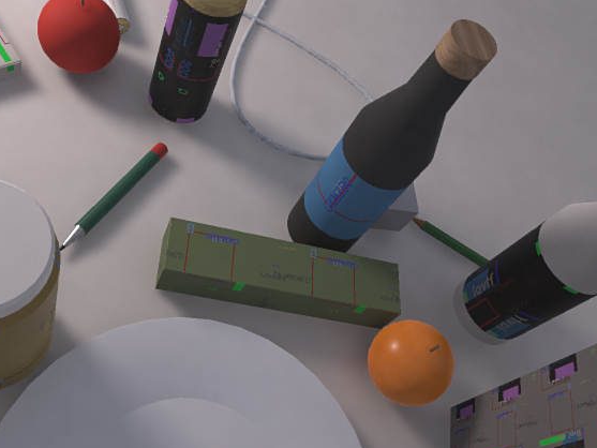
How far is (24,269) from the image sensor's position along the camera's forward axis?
12.49 inches

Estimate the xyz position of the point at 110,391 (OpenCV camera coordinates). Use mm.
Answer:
(-125, 112, 426)

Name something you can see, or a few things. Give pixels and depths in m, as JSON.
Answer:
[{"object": "bottle", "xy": [561, 264], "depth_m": 0.467}]

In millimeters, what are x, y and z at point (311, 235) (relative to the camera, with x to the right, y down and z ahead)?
(10, 9, 524)

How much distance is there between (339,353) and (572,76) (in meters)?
0.503

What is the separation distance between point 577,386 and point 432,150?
171 mm

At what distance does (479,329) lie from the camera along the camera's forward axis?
555mm

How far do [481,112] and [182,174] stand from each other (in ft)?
1.150

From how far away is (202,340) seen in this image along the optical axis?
463 millimetres

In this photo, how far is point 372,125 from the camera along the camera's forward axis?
1.412 ft

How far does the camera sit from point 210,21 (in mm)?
462

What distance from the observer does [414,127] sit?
415 mm

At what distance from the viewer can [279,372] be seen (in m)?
0.472

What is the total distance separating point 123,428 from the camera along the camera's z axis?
1.388ft
